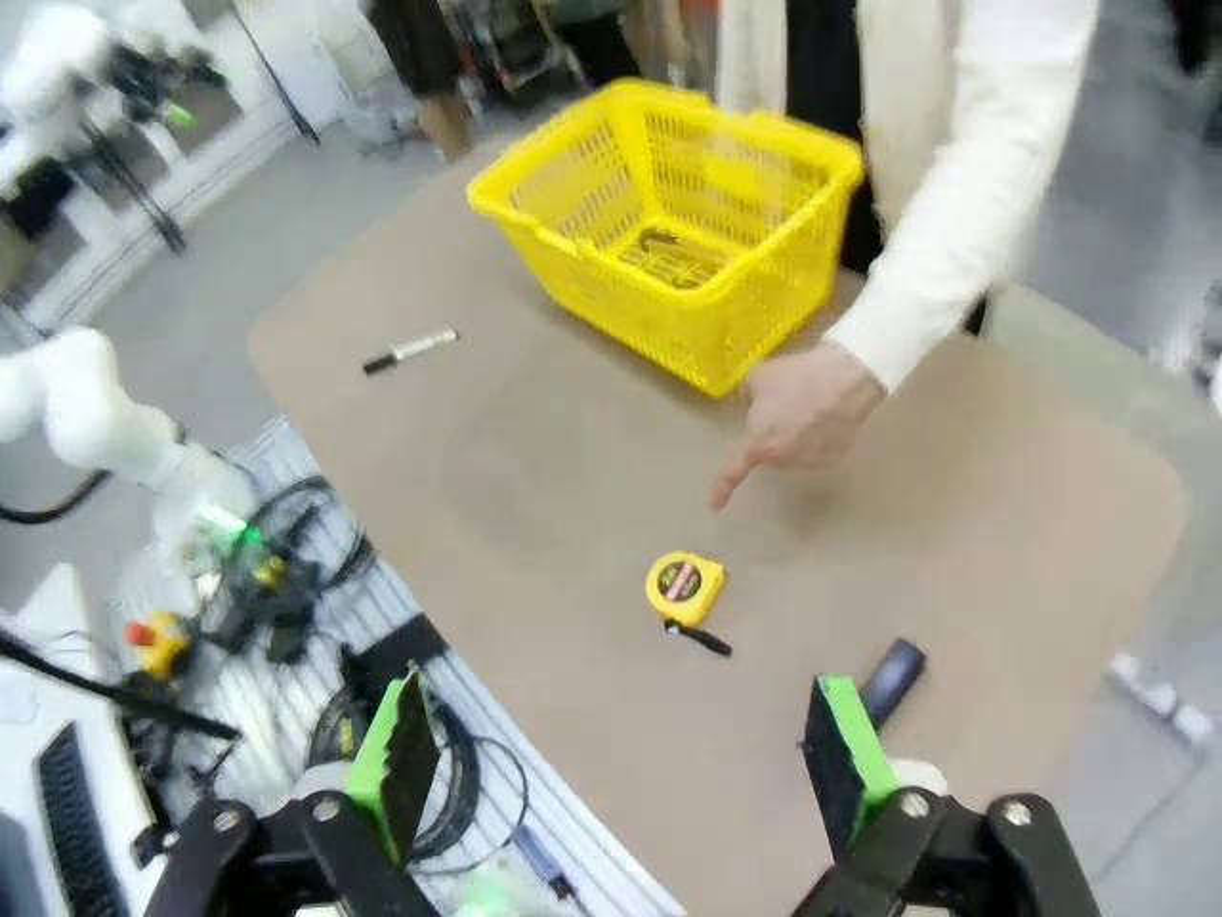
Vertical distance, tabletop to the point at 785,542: 0.0 inches
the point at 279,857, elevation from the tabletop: 18.6 inches
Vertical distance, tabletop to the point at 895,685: 2.0 inches
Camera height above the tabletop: 22.2 inches
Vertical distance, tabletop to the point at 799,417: 6.3 inches
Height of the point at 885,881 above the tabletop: 18.0 inches
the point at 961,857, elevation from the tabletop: 17.4 inches
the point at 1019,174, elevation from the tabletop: 9.2 inches
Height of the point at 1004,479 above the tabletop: 0.0 inches
